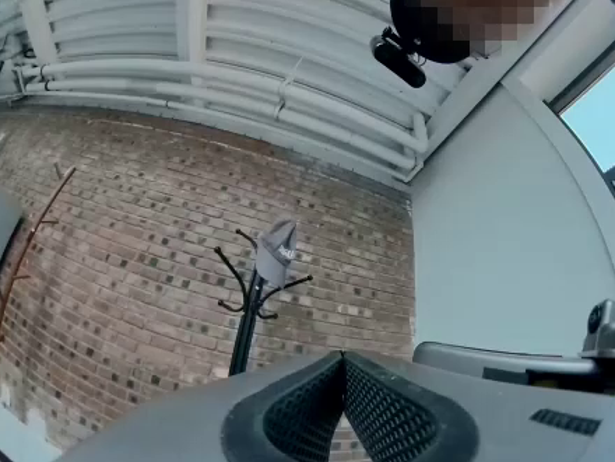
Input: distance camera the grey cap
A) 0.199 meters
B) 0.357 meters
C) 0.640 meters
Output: C) 0.640 meters
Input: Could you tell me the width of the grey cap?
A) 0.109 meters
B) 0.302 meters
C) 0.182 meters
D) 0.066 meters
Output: A) 0.109 meters
